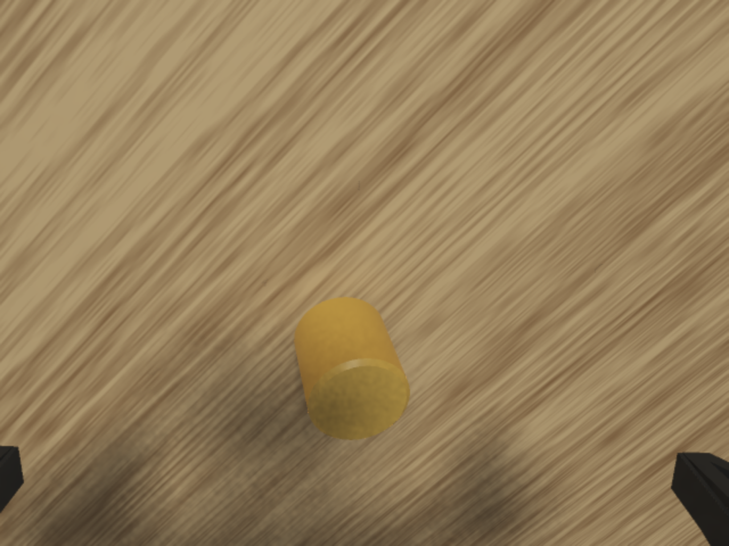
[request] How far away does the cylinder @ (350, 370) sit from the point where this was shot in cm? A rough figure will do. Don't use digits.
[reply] Eighteen centimetres.
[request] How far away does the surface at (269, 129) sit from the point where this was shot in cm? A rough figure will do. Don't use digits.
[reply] Eighteen centimetres.
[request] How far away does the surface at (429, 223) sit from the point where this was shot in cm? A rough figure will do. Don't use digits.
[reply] Twenty centimetres.
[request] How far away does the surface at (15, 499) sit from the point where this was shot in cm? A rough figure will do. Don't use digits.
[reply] Twenty-two centimetres.
